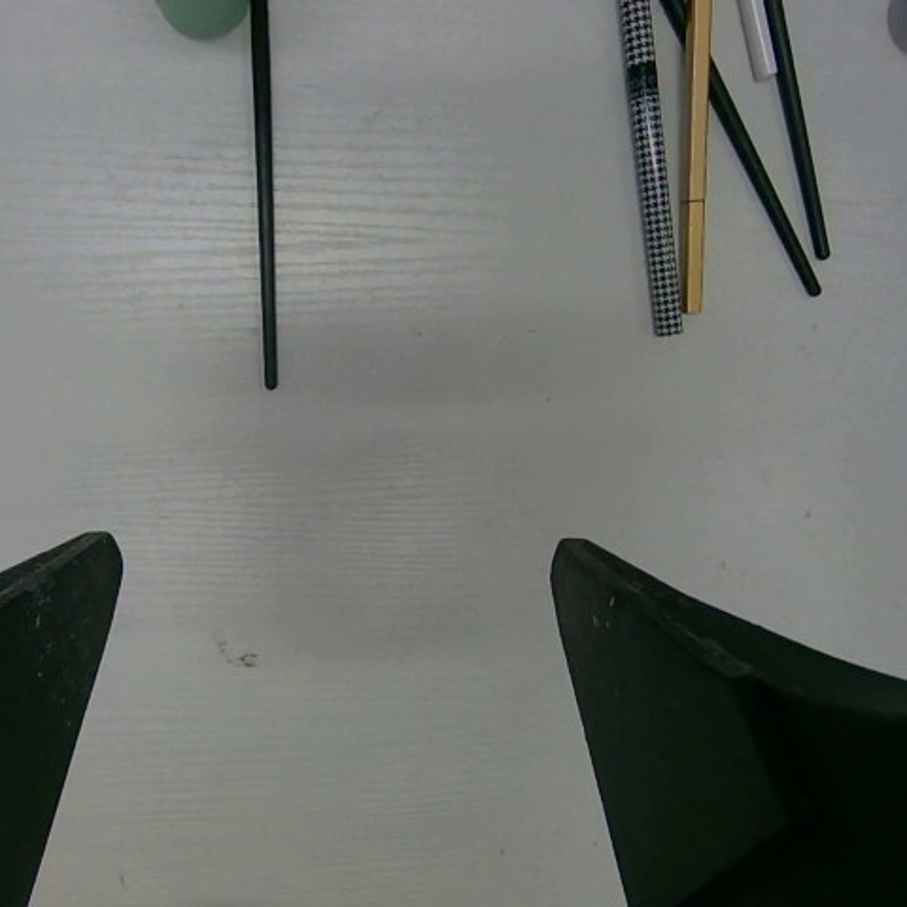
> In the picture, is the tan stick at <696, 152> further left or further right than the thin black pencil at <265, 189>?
right
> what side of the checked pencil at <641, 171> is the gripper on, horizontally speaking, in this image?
left
